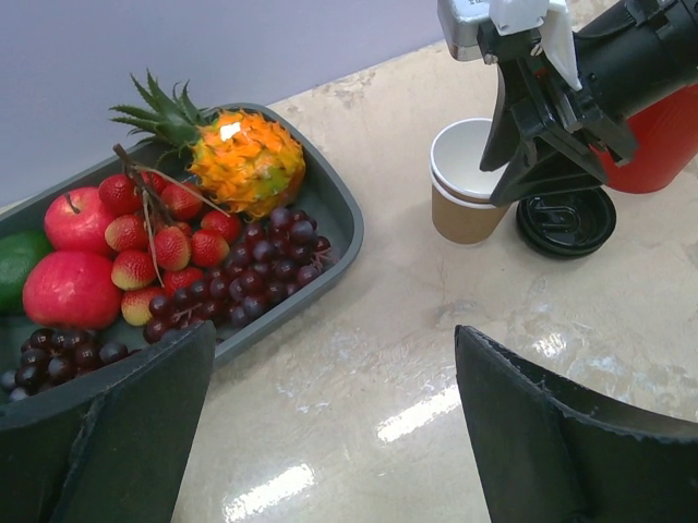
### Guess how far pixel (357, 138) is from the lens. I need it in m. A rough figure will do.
0.52

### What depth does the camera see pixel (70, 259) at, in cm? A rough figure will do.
37

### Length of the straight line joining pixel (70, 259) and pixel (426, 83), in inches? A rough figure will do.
18

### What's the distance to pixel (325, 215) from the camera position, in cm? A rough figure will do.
46

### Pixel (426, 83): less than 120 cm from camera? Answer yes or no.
yes

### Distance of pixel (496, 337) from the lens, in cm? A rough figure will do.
39

